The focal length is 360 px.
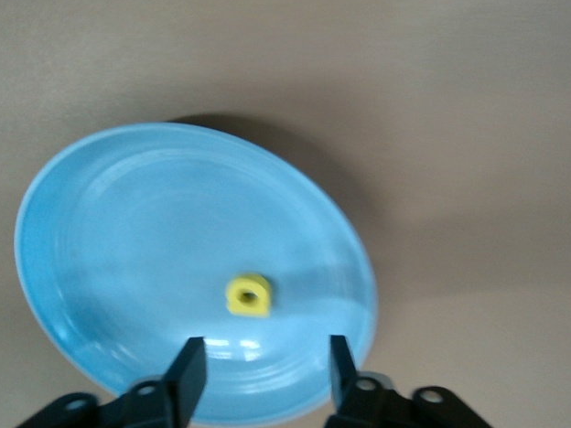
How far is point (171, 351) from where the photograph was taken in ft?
0.765

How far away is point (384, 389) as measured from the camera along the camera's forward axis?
0.111m

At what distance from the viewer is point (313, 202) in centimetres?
17.3

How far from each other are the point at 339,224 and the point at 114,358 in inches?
6.95

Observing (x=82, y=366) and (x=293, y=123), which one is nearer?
(x=293, y=123)

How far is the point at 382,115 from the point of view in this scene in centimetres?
16.5

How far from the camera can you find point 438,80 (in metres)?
0.156

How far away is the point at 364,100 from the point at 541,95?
0.076 meters

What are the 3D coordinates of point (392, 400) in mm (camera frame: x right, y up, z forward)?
(34, -60, 112)

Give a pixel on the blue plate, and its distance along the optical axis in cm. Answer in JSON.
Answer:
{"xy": [105, 226], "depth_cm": 20.3}

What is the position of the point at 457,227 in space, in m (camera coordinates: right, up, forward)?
(0.089, -0.007, 0.183)

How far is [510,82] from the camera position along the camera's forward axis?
15.3cm

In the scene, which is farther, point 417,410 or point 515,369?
point 515,369

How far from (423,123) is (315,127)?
5.0cm

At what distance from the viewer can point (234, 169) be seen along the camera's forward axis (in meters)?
0.179

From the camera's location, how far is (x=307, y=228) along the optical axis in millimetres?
187

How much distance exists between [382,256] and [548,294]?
0.311 feet

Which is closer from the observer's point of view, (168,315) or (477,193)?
(477,193)
